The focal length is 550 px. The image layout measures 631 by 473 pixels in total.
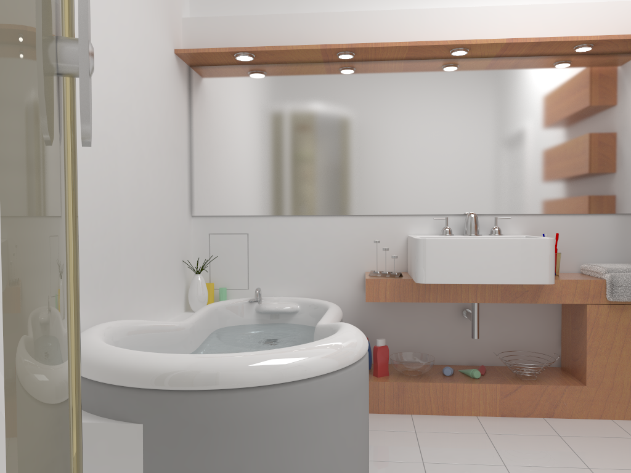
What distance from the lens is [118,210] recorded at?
2.29m

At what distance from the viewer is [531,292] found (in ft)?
9.08

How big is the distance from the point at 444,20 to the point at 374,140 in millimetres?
740

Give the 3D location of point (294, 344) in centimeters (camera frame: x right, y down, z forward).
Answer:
(-10, 51, 256)

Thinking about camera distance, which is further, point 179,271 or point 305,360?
point 179,271

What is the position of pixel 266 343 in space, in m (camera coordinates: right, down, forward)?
(-0.23, 0.51, 2.59)

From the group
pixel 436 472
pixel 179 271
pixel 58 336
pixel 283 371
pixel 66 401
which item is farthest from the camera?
pixel 179 271

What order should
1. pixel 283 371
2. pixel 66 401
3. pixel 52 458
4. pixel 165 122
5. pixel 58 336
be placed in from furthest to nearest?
1. pixel 165 122
2. pixel 283 371
3. pixel 66 401
4. pixel 58 336
5. pixel 52 458

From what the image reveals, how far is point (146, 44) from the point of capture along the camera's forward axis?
2.60m

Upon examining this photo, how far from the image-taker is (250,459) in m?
1.43

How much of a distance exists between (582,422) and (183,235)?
91.2 inches

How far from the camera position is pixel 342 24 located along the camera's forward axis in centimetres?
302

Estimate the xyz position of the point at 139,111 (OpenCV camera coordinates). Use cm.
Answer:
(-81, -57, 251)

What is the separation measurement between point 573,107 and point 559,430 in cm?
173

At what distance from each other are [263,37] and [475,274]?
5.68ft

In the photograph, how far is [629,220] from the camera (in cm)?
306

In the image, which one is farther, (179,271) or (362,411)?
(179,271)

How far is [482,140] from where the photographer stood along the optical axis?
3105mm

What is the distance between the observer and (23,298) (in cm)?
24

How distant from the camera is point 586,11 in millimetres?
2912

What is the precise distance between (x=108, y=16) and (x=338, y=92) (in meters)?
1.37

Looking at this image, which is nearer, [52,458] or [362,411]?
[52,458]

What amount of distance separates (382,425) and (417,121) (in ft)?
5.50
